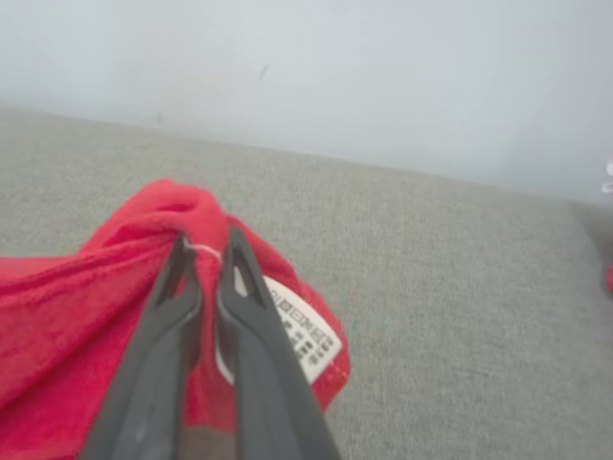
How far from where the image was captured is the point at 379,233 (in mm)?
275

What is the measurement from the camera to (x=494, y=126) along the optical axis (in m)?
0.444

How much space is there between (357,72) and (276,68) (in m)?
0.078

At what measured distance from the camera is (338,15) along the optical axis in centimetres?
39.9

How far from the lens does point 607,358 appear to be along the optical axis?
227 millimetres

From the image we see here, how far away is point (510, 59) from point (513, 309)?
25.9 centimetres

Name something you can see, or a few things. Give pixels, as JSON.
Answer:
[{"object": "white label", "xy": [308, 330]}, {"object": "jersey", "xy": [29, 339]}]

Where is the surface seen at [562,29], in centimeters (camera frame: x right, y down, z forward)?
(20.6, -16.3, 38.8)

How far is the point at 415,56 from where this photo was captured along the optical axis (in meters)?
0.414

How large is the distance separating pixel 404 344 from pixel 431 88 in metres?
0.294

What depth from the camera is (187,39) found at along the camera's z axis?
424 mm

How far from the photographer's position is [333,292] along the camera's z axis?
229 mm

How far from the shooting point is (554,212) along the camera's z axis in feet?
1.085

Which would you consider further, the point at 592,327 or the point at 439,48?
the point at 439,48

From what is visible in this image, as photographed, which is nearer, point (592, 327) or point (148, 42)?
point (592, 327)

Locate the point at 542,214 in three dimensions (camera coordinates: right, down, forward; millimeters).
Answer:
(158, -11, 326)

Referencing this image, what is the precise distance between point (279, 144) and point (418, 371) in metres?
0.331
